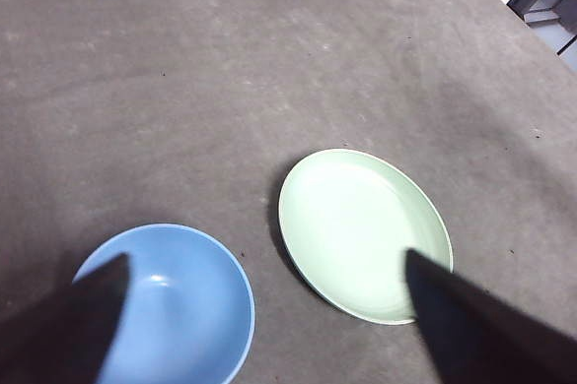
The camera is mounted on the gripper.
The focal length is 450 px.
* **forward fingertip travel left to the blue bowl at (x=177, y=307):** 20.5 centimeters
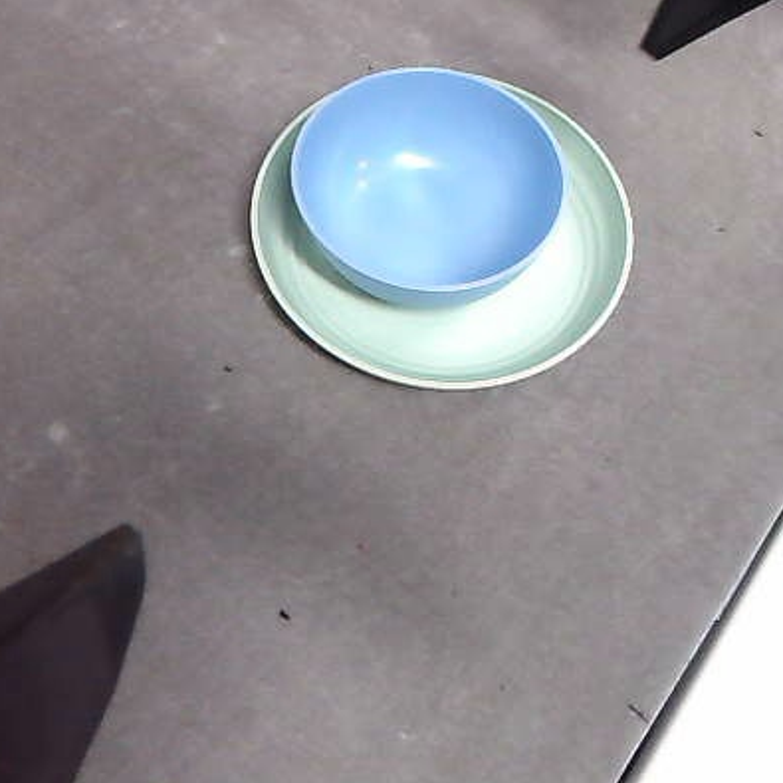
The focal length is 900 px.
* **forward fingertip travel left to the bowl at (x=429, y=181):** 39.4 centimeters
